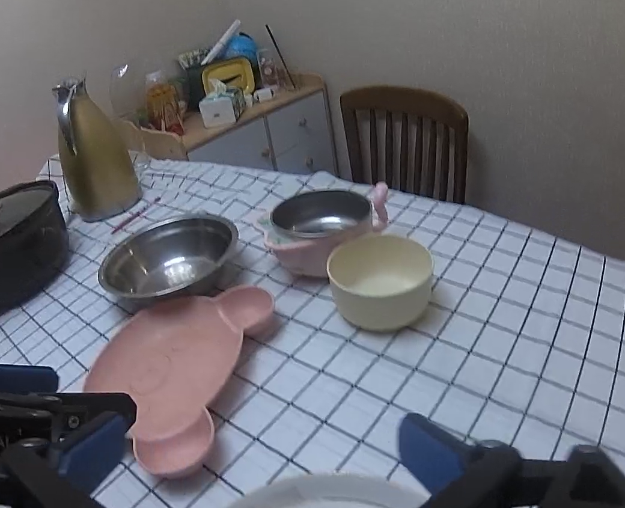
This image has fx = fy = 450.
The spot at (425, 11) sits 109.0 cm from the camera.
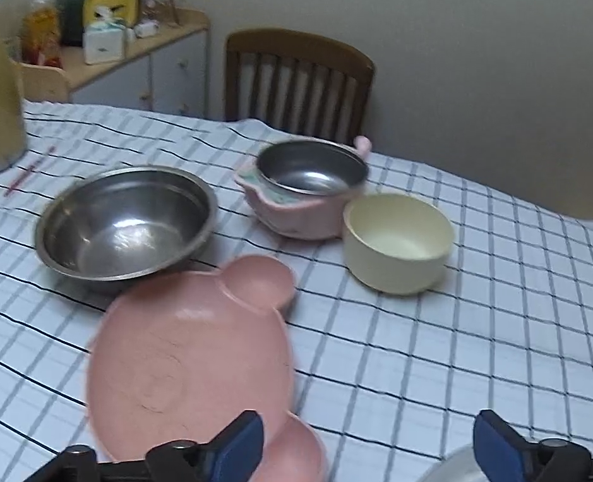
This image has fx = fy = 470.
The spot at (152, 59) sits 106.8 cm from the camera.
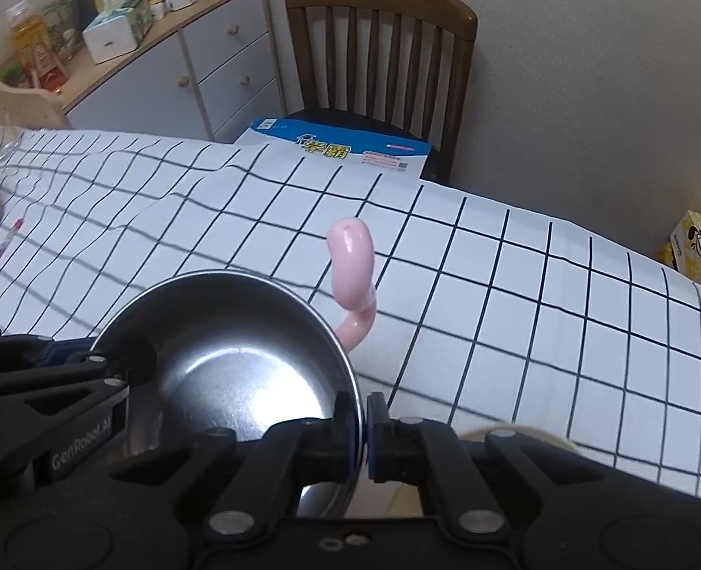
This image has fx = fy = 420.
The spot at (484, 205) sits 34.3 cm from the camera.
